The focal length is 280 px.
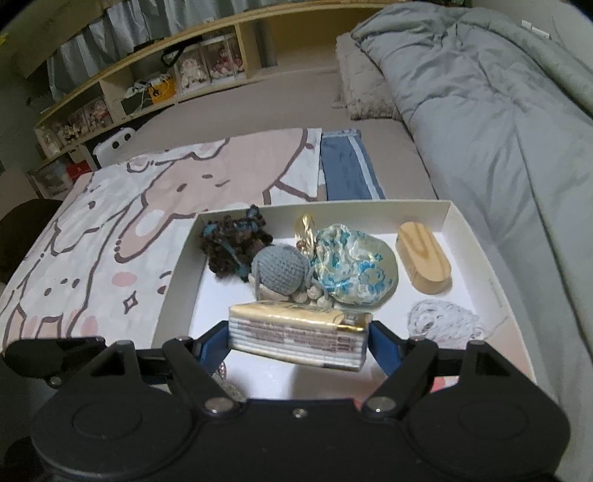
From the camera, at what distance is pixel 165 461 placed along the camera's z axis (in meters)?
0.035

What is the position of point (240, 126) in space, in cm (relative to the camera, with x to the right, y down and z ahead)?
(-16.3, -34.2, 65.8)

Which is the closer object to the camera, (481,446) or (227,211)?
(481,446)

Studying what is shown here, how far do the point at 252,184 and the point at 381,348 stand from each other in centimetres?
38.2

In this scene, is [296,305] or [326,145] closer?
[296,305]

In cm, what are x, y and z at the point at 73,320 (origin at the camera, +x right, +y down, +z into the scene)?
(-34.1, 9.6, 29.7)

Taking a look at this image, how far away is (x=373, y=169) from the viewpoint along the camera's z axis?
17.92 inches

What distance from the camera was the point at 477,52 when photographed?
38.0 cm

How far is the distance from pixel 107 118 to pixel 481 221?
1.562m

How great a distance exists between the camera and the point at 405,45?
46.4 cm

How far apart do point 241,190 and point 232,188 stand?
21 millimetres

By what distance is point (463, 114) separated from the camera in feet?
1.158

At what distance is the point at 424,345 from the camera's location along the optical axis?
0.086 m

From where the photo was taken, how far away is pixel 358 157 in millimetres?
450

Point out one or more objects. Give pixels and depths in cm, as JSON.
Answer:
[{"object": "grey crochet toy", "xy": [280, 271], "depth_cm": 25.0}, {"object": "wooden block", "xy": [423, 258], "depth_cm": 27.6}, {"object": "grey duvet", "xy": [482, 111], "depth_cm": 33.6}, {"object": "blue folded cloth", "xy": [347, 167], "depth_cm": 43.1}, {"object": "blue floral pouch", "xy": [352, 271], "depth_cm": 26.2}, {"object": "cartoon-print blanket", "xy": [111, 223], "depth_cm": 44.3}]

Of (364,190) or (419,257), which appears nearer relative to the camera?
(419,257)

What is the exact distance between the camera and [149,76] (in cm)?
102.5

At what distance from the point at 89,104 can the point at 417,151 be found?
65.38 inches
